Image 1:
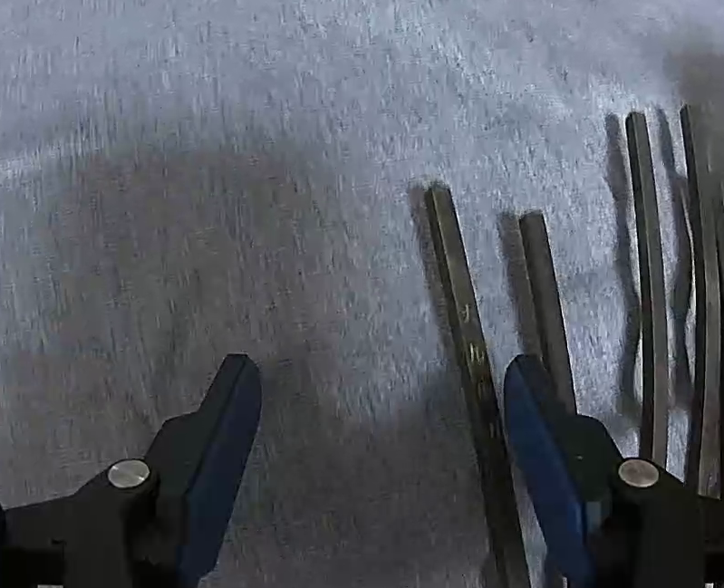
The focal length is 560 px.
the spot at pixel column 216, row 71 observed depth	16.0 centimetres
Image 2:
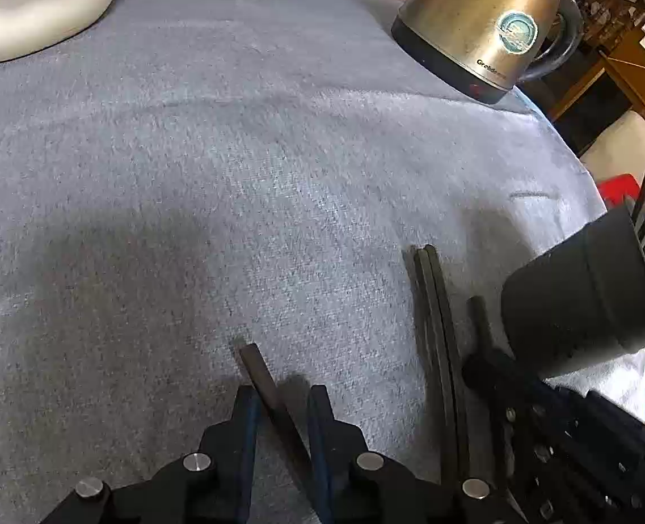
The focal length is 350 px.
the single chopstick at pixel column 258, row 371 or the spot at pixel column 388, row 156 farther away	the spot at pixel column 388, row 156
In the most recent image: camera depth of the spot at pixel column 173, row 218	14.4 centimetres
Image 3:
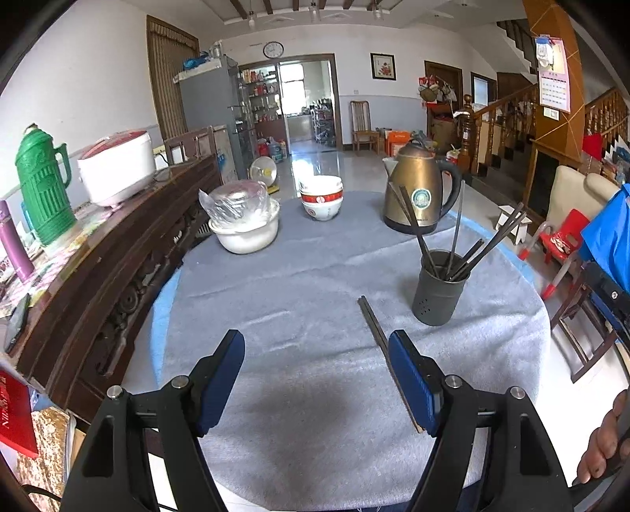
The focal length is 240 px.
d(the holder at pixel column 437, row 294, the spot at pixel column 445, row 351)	9.2 centimetres
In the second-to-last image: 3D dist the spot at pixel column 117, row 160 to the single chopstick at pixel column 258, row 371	12.3 centimetres
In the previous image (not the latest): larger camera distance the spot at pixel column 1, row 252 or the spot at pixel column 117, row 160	the spot at pixel column 117, row 160
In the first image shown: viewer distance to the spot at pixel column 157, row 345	13.4 centimetres
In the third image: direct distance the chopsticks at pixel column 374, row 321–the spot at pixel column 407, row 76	519.0 centimetres
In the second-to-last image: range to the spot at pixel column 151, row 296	12.5 centimetres
